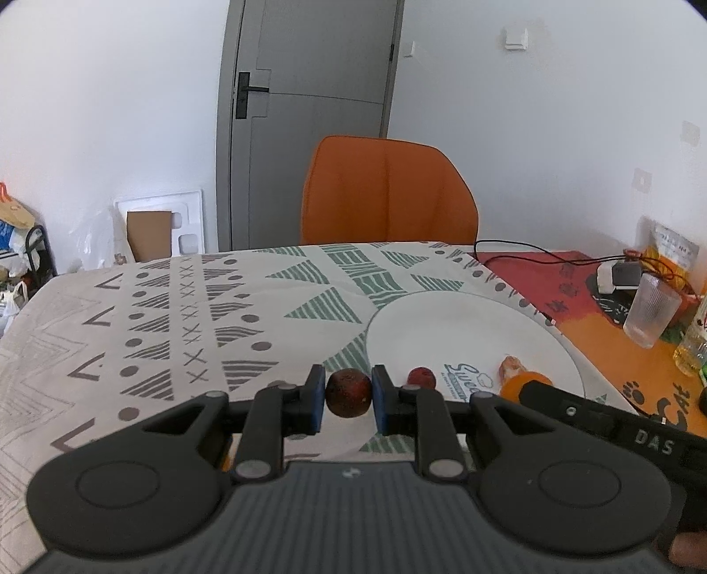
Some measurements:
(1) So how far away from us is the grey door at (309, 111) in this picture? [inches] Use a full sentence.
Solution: The grey door at (309, 111) is at a depth of 56.6 in.
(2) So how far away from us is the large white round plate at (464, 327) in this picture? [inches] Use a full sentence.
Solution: The large white round plate at (464, 327) is at a depth of 13.0 in.
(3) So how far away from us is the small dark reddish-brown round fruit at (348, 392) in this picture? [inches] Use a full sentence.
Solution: The small dark reddish-brown round fruit at (348, 392) is at a depth of 5.0 in.
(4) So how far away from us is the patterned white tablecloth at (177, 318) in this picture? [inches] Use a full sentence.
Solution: The patterned white tablecloth at (177, 318) is at a depth of 12.3 in.
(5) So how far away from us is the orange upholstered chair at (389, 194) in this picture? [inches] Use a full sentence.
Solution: The orange upholstered chair at (389, 194) is at a depth of 31.5 in.
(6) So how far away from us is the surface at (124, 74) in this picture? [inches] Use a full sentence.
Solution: The surface at (124, 74) is at a depth of 38.4 in.
